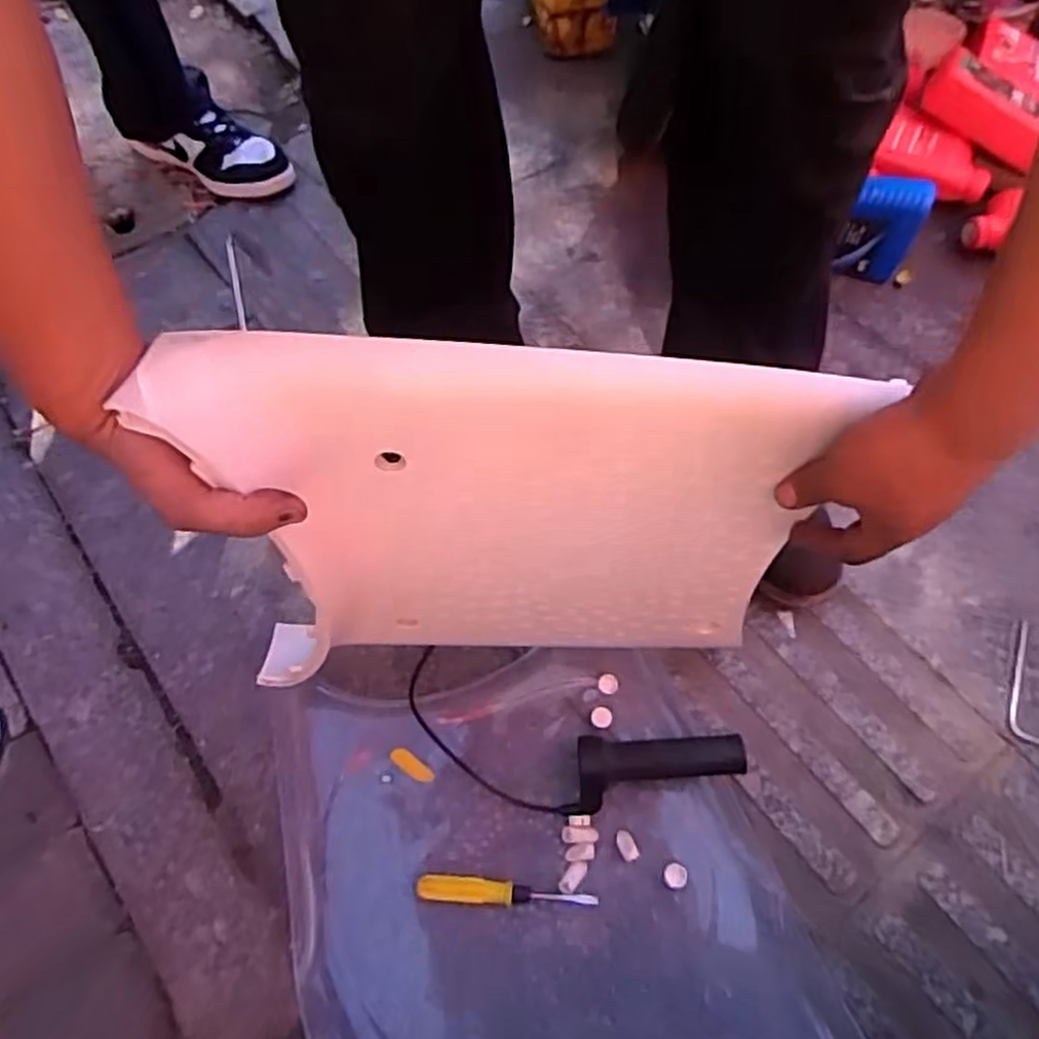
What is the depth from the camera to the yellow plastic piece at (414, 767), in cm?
69.7
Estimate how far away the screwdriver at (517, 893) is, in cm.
64.5
